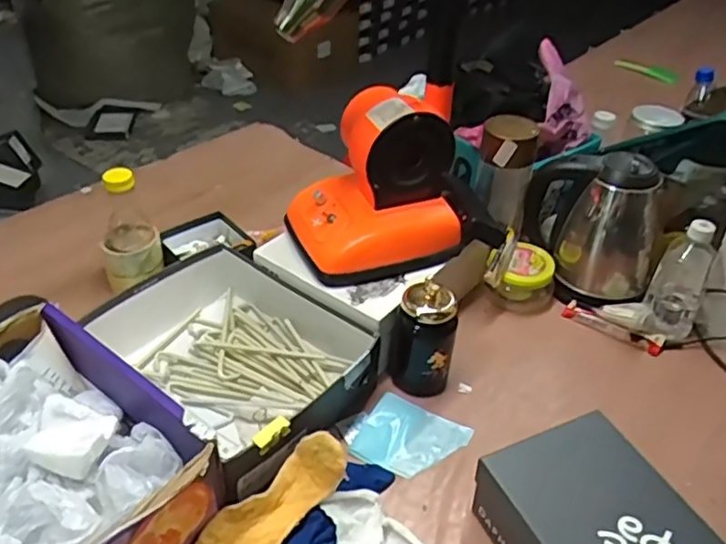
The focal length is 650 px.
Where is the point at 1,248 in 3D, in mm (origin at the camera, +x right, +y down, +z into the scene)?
(-586, -38, 1051)

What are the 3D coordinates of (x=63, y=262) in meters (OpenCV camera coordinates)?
(-0.478, -0.015, 1.037)

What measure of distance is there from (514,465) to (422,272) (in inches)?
11.77

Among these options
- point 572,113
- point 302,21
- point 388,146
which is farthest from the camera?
point 572,113

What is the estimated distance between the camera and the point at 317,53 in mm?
2767

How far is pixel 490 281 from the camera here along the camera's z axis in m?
0.95

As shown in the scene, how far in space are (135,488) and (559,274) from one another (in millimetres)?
679

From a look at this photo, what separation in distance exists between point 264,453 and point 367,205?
348mm

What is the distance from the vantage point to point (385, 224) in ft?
2.83

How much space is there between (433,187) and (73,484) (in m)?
0.55

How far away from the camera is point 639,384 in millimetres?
930

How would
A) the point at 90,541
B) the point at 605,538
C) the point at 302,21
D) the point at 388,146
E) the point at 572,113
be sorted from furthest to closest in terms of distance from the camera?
the point at 572,113 > the point at 388,146 > the point at 302,21 > the point at 605,538 > the point at 90,541

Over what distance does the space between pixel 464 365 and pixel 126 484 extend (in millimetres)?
468

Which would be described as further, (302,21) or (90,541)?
(302,21)

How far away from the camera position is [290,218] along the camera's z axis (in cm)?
93.5

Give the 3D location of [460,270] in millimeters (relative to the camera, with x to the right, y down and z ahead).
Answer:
(140, -2, 933)

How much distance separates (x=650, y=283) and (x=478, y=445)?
387mm

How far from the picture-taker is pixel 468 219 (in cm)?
90.9

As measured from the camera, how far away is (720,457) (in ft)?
2.67

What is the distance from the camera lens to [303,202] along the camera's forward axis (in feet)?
2.99

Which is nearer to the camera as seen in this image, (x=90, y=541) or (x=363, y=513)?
(x=90, y=541)

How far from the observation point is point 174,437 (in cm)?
64.5

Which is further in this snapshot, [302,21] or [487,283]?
[487,283]
